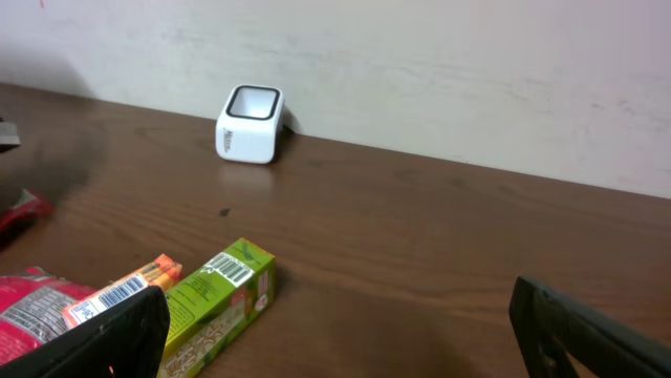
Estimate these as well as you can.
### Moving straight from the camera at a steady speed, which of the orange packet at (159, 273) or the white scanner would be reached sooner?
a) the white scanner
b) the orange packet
b

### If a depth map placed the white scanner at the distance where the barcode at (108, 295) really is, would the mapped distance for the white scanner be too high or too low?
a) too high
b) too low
b

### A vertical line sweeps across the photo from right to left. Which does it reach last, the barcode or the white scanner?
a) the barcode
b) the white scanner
a

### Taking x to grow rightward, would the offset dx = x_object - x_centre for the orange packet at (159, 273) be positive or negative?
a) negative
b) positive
a

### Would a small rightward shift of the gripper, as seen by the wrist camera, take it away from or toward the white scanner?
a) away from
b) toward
a

